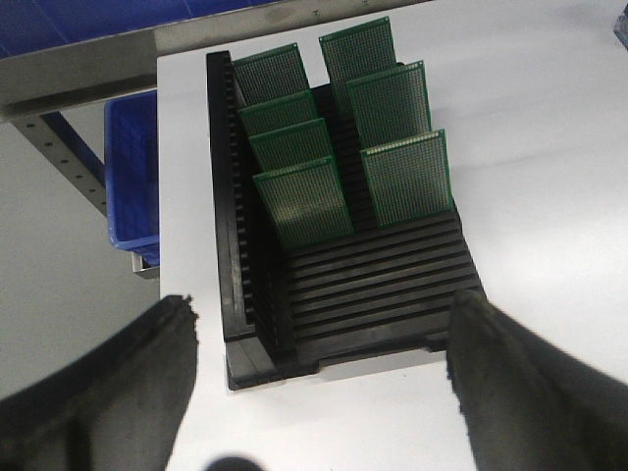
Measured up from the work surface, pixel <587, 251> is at 0.00 m.
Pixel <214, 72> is 0.09 m above the work surface.
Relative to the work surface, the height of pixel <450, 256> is 0.03 m.
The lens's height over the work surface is 0.37 m.
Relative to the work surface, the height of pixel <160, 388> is 0.28 m.
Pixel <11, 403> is 0.31 m above the work surface.
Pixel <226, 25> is 0.02 m above the work surface.
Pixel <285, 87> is 0.06 m above the work surface.
